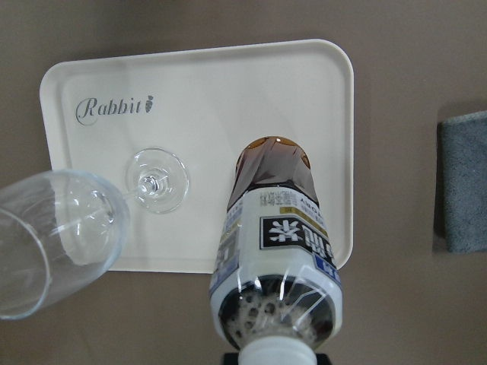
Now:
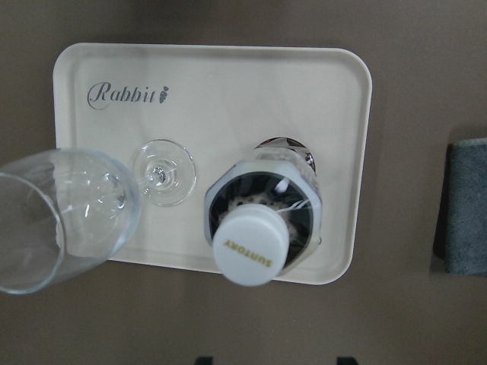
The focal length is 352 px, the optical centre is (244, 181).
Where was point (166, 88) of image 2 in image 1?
[151, 97]
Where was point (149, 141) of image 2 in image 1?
[140, 150]
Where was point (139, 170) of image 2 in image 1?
[132, 180]
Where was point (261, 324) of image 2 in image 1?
hidden
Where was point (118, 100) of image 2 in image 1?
[105, 114]
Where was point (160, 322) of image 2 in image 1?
[172, 328]
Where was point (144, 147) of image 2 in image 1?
[136, 157]
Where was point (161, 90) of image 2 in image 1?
[146, 100]
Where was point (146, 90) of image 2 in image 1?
[131, 101]
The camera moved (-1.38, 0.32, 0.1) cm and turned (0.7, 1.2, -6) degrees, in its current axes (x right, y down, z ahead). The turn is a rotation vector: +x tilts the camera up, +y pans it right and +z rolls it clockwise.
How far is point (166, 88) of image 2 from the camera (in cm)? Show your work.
Same point in image 1: (151, 97)
Lens distortion: small
Corrected for the turn = (151, 97) rotated by (-0.7, -1.2, 6) degrees = (152, 91)
Parallax in x = 152 - 166 = -14 px
Pixels from centre = 152 - 244 = -92 px
Depth = (focal length * move right - pixels from centre * move ahead) / parallax = (352 * (-1.38) - (-92) * 0.1) / (-14) = (-485.76 - (-9.2)) / (-14) = -476.56 / (-14) = 34.0 cm
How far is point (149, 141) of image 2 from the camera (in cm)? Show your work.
Same point in image 1: (140, 150)
Lens distortion: small
Corrected for the turn = (140, 150) rotated by (-0.7, -1.2, 6) degrees = (136, 143)
Parallax in x = 136 - 149 = -13 px
Pixels from centre = 136 - 244 = -108 px
Depth = (focal length * move right - pixels from centre * move ahead) / parallax = (352 * (-1.38) - (-108) * 0.1) / (-13) = (-485.76 - (-10.8)) / (-13) = -474.96 / (-13) = 36.5 cm
